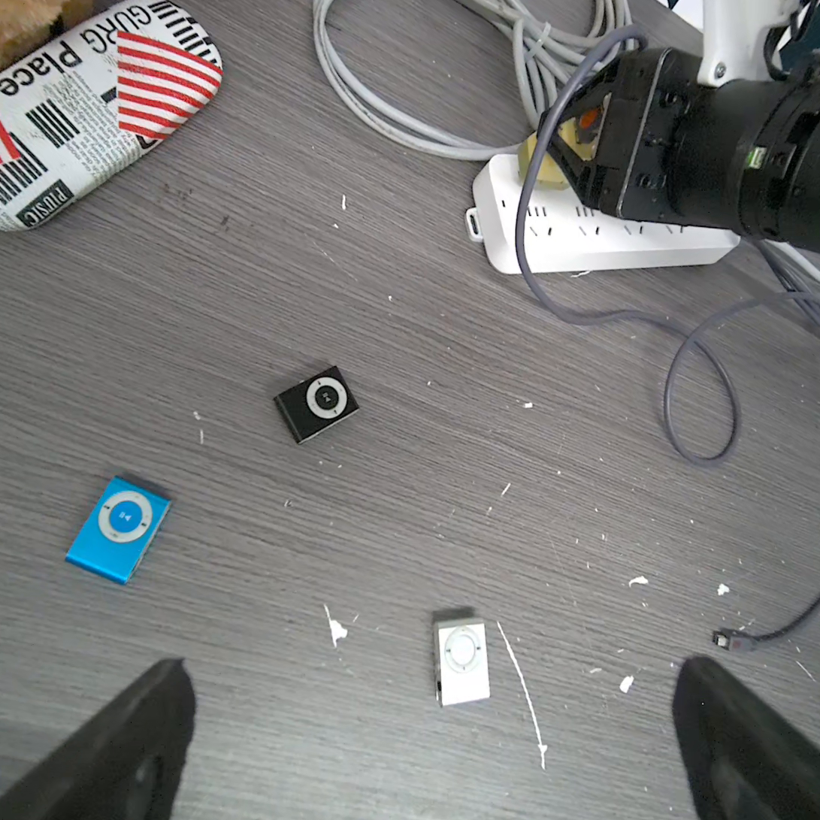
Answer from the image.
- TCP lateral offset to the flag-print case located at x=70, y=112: 0.177 m to the left.
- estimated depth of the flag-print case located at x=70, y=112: 0.252 m.
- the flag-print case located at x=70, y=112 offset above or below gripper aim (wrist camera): 0.097 m up.
